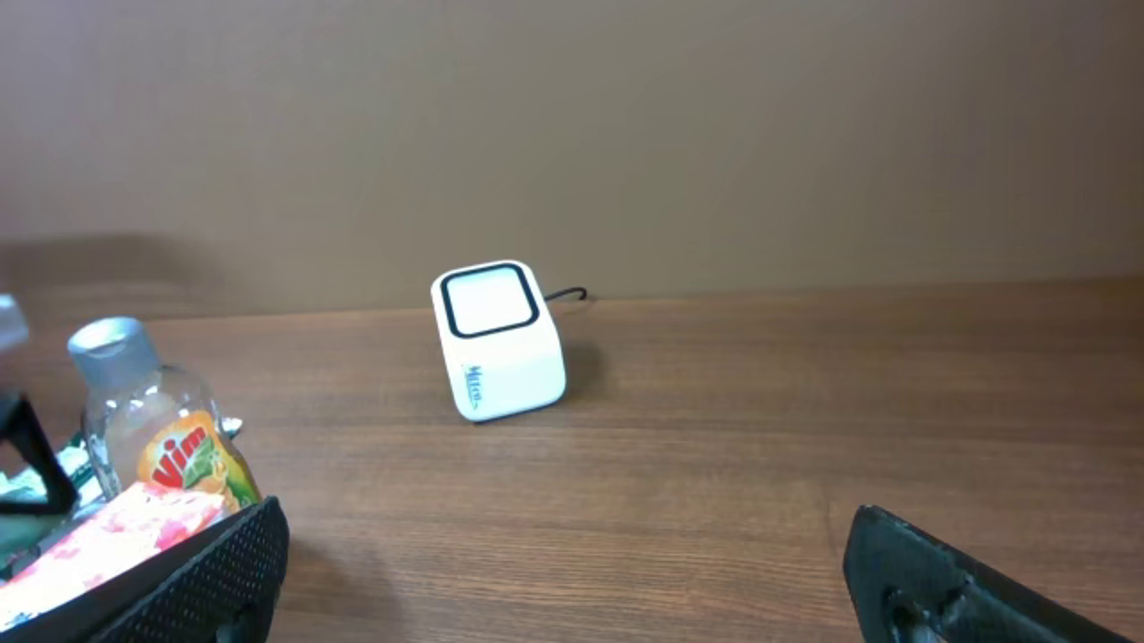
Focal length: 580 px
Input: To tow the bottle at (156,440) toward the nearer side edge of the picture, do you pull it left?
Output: Yes.
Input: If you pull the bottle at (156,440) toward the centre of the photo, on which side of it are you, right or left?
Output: Right.
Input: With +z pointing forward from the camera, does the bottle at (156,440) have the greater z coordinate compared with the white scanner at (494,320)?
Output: No.
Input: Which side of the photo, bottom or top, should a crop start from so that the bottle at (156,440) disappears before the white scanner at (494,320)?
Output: Bottom.
